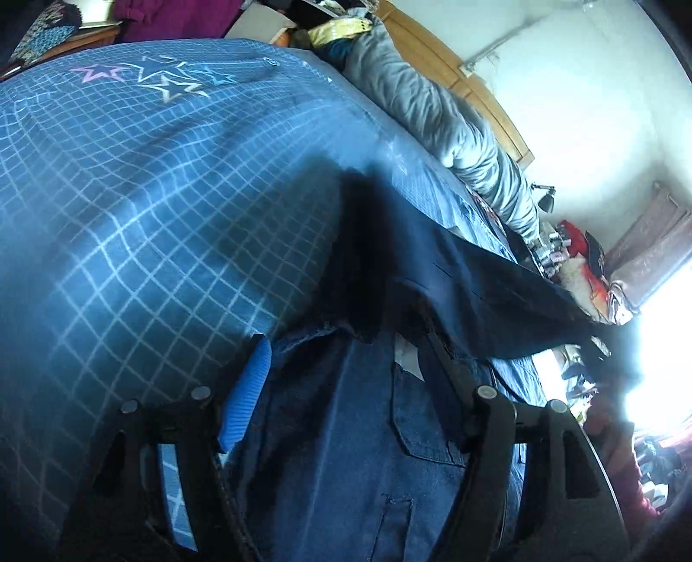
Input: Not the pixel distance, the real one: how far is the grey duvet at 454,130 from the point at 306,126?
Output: 85.5 cm
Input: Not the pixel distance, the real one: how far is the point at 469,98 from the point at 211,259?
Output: 172.1 cm
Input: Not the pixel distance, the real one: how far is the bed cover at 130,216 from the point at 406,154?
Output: 64.8 cm
